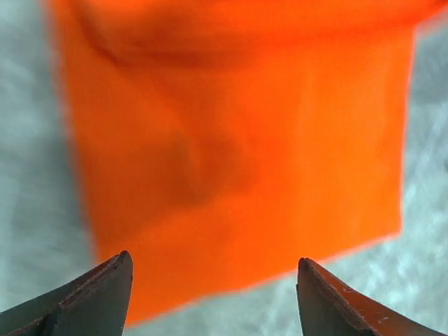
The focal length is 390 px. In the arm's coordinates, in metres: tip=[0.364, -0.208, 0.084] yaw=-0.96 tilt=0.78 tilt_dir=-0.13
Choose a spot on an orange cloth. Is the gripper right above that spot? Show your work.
Orange cloth: pixel (237, 107)
Spot straight below the gripper: (149, 218)
Offset right in the picture ≈ 0.050 m
Offset up in the picture ≈ 0.054 m
Picture right, in the arm's axes = (cos(yaw), sin(yaw)) = (cos(-0.96), sin(-0.96)) = (0.574, -0.819)
Picture up, in the arm's axes = (-sin(yaw), cos(yaw)) = (0.819, 0.574)
Move = offset right · picture right + offset up · picture up = 0.050 · (0.574, -0.819) + 0.054 · (0.819, 0.574) = (0.073, -0.010) m
New position = tip + move = (0.364, -0.208) + (0.073, -0.010) = (0.437, -0.218) m
Length of the move = √(0.073² + (-0.010)²) = 0.074 m
Lined up (within 0.02 m)? 0.074 ≥ 0.02, so no
